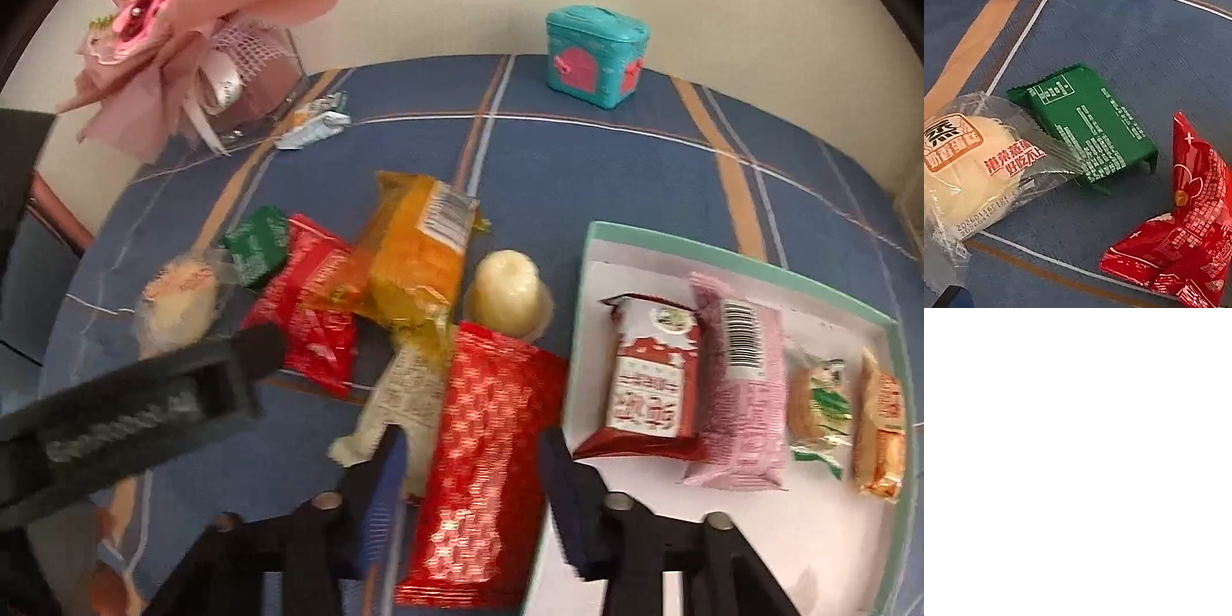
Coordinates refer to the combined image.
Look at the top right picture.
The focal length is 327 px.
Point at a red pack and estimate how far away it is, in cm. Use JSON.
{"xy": [1186, 220], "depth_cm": 13.1}
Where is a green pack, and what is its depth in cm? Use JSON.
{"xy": [1091, 130], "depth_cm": 16.3}
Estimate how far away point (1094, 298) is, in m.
0.161
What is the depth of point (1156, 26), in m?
0.222
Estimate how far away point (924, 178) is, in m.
0.121
